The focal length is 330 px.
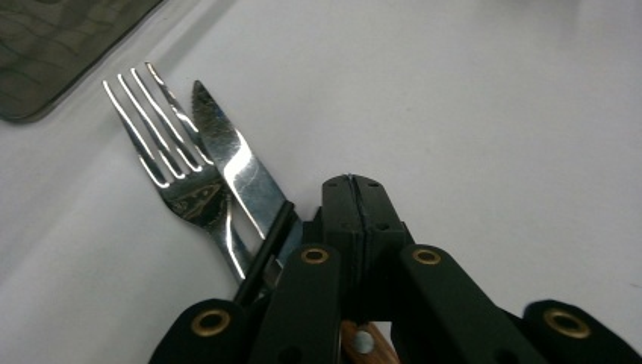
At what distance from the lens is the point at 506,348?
0.155 feet

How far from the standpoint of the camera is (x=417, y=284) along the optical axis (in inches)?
2.46

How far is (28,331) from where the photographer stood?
99 millimetres

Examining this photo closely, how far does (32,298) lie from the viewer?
10.3cm

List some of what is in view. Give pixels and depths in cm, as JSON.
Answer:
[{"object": "knife", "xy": [230, 163], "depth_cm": 12.2}, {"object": "thin black rod", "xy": [264, 251], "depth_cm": 10.8}, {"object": "fork", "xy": [162, 143], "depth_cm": 12.7}]

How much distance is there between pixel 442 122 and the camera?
14.6 cm

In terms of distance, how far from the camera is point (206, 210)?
4.55 inches

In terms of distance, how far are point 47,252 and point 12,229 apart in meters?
0.02

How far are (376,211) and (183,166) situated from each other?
7.7 centimetres

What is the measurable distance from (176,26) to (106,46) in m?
0.03

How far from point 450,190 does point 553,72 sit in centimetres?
9.5

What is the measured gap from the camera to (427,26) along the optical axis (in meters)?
0.17

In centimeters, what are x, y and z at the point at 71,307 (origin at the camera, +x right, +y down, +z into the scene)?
(-7.9, 3.9, 10.3)

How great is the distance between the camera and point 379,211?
0.277 ft

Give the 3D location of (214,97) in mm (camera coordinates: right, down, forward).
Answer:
(-46, -37, 143)

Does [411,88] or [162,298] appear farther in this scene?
[411,88]

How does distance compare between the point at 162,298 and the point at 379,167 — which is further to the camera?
the point at 379,167

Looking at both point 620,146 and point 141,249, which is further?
point 620,146
